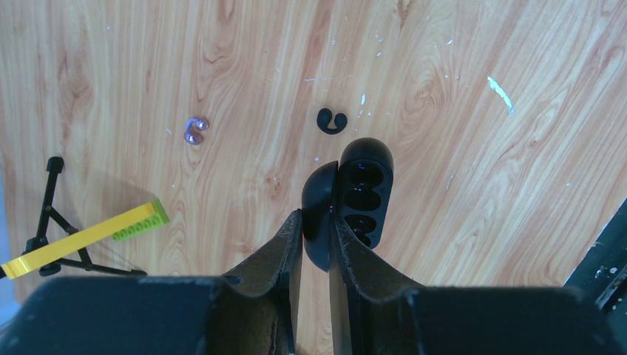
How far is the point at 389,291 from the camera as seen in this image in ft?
0.216

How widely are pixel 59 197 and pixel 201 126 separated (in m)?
0.288

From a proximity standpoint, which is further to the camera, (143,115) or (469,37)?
(143,115)

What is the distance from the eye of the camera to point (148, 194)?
0.392 metres

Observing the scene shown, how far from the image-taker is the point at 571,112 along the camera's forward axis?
0.756 ft

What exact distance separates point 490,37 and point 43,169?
1.841ft

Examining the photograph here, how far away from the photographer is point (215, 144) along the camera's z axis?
0.339 meters

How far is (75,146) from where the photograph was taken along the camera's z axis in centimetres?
40.9

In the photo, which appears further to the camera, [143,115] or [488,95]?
[143,115]

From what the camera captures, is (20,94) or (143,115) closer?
(143,115)

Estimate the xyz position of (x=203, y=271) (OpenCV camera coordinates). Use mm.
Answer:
(-144, 113, 398)

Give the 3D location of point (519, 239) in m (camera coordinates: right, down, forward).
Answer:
(0.168, 0.049, 0.267)

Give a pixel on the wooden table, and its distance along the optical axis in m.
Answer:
(480, 222), 0.273 m

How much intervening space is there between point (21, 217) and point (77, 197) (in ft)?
0.475

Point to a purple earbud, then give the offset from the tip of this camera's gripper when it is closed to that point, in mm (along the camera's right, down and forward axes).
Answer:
[194,137], offset (-128, -61, 180)

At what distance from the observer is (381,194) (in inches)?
5.61

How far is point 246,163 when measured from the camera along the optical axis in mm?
333

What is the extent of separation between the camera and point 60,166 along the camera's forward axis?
0.419 m

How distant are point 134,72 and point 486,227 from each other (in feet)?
1.269
